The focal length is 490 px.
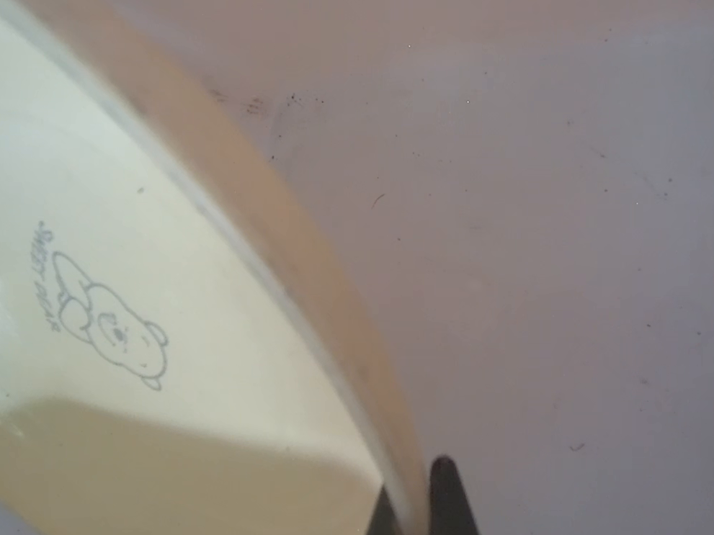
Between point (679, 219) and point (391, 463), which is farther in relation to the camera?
point (679, 219)

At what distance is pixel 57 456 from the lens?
0.192m

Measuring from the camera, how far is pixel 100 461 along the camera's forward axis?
185mm

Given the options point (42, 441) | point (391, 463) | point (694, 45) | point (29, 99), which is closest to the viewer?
point (391, 463)

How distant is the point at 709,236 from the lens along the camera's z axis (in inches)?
5.49

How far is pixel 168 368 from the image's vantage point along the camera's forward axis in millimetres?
146

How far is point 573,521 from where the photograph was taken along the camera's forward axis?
0.577ft

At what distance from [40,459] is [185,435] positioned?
0.234 feet

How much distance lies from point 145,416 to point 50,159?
7.9 centimetres

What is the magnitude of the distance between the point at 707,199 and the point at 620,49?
2.24 inches

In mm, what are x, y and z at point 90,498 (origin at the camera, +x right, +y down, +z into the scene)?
(-90, 73, 191)

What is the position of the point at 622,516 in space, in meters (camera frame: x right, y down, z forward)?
(0.092, 0.079, 0.165)

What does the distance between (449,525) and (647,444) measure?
0.377 ft

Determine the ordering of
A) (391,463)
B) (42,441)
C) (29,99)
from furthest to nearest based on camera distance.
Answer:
1. (42,441)
2. (29,99)
3. (391,463)

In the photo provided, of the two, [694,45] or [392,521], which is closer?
[392,521]

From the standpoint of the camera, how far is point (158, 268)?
0.410ft

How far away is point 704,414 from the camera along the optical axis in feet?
0.477

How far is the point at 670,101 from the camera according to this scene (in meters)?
0.145

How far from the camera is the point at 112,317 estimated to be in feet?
0.479

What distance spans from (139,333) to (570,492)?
0.497 ft

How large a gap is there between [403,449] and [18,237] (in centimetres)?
12.5

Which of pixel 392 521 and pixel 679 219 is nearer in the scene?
pixel 392 521

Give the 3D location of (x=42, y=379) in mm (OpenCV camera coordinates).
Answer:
(-102, 33, 181)
